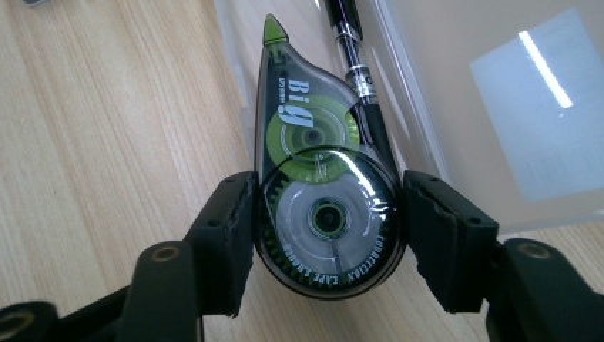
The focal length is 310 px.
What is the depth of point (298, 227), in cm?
8.8
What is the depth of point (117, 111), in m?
0.149
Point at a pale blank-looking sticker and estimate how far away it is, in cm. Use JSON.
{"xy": [540, 74], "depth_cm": 15.3}
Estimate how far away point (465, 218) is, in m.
0.069
